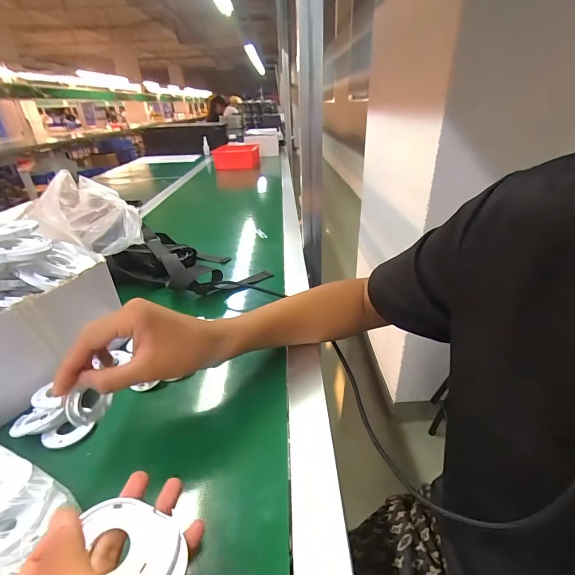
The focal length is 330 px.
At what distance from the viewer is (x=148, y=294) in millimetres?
543

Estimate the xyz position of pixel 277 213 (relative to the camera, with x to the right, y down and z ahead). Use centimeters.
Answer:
(-5.9, -43.7, 195.3)

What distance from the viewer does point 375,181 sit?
65.30 inches

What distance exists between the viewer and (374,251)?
6.075 ft

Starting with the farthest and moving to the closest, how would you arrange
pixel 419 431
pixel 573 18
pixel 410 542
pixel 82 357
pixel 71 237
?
pixel 419 431 > pixel 573 18 > pixel 71 237 > pixel 410 542 > pixel 82 357

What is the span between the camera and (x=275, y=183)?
5.695 ft

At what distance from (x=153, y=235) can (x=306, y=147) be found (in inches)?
13.65

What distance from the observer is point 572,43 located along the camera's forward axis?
68.7 cm

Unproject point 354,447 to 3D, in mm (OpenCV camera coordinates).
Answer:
(264, 633, 1307)

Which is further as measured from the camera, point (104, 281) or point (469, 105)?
point (469, 105)

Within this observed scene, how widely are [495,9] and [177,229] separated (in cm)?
174.0

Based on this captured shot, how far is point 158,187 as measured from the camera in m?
1.464

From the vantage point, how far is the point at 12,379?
1.042 ft

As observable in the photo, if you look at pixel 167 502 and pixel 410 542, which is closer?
pixel 167 502

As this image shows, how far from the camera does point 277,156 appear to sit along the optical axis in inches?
87.36

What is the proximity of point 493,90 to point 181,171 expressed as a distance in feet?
5.068

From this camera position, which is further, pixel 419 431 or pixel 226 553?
pixel 419 431

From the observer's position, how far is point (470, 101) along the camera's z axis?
0.761 meters

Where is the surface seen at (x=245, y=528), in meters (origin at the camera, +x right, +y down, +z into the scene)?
(-0.031, 0.174, 0.238)

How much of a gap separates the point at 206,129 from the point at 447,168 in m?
1.569

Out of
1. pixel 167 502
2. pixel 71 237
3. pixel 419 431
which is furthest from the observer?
pixel 419 431

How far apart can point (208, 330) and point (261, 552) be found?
0.561 ft

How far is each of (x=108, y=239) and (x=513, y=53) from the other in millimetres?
900
